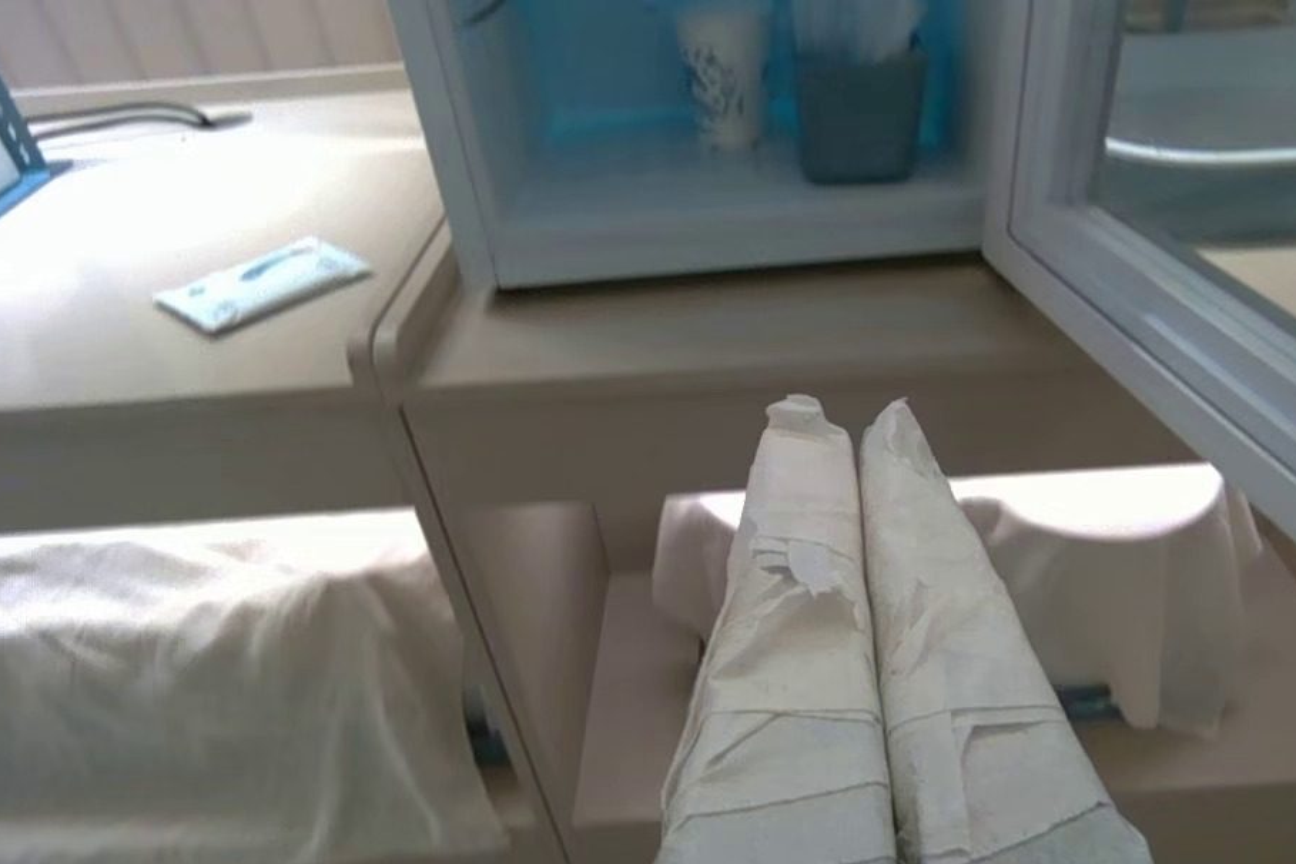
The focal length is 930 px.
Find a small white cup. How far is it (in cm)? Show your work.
Position in the image: (727, 133)
Edge pixels: (690, 75), (764, 75)
Span in the image = 764 − 690 = 74 px
True span ≈ 5.2 cm
Distance = focal length × true span / span in the image = 930 × 5.2 / 74 = 65.4 cm
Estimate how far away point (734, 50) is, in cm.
63.5
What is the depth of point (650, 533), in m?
1.098
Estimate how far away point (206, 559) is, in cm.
90.4
